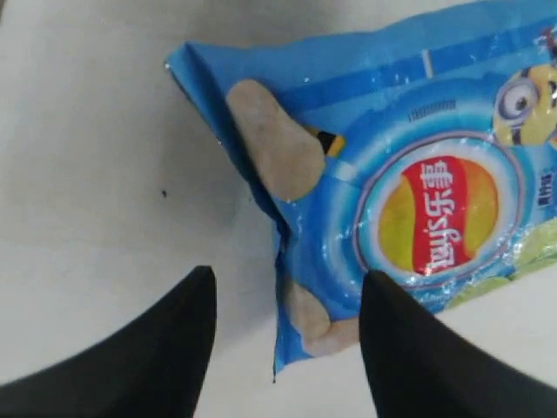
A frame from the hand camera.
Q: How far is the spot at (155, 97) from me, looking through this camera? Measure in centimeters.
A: Around 13 centimeters
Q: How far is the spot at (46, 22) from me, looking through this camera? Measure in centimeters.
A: Around 12 centimeters
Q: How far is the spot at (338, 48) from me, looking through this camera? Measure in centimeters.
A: Around 11 centimeters
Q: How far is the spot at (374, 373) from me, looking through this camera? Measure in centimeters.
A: Around 10 centimeters
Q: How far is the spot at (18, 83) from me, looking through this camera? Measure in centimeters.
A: Around 12 centimeters
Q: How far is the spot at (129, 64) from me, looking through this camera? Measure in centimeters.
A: Around 13 centimeters
